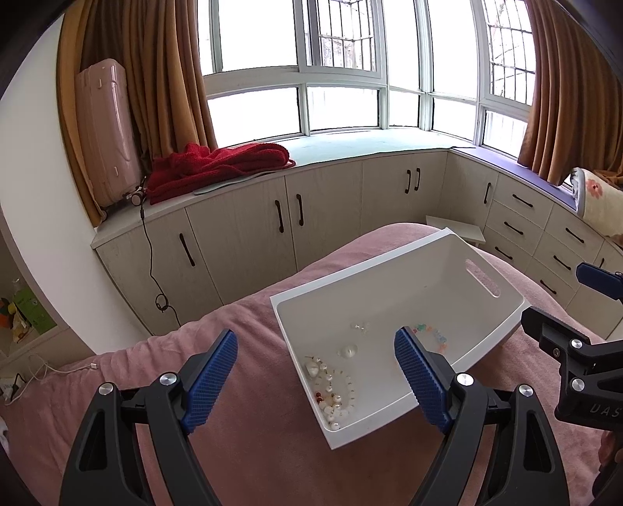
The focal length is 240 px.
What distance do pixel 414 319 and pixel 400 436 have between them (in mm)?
178

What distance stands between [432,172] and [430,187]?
9.3cm

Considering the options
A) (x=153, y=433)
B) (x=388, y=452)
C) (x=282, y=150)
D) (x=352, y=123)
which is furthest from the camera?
(x=352, y=123)

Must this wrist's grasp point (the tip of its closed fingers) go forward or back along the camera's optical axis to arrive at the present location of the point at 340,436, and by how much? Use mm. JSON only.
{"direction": "forward", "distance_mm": 28}

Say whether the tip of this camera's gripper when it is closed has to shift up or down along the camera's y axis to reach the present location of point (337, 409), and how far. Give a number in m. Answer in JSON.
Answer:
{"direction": "down", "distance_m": 0.138}

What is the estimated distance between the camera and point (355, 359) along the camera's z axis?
0.308 m

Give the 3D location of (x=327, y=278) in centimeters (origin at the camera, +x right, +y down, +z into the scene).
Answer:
(1.7, 1.2, 29.1)

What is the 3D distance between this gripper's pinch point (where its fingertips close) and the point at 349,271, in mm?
172

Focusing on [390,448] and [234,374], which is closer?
[390,448]

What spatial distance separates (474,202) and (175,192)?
1.478 m

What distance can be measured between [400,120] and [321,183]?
1371mm

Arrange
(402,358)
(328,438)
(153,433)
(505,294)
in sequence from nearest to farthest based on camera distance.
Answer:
1. (153,433)
2. (402,358)
3. (328,438)
4. (505,294)

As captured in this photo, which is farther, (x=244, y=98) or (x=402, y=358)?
(x=244, y=98)

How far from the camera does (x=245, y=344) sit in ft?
1.097

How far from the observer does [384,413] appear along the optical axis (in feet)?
0.551

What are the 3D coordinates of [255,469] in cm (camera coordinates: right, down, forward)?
(-6.8, 23.4, 19.9)

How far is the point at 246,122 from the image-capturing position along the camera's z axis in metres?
1.157

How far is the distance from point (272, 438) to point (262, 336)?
154 millimetres

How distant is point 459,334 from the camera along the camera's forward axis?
302 mm

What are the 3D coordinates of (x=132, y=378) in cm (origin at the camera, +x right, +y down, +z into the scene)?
(-30.5, 18.5, 28.3)

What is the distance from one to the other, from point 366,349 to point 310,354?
0.078m

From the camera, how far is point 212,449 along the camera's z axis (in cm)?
21.5

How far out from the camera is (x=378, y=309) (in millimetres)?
354

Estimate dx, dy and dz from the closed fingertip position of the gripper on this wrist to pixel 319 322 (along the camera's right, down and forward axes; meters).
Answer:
(0.007, 0.038, 0.187)

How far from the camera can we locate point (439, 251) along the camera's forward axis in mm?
334

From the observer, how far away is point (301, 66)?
1.031 m
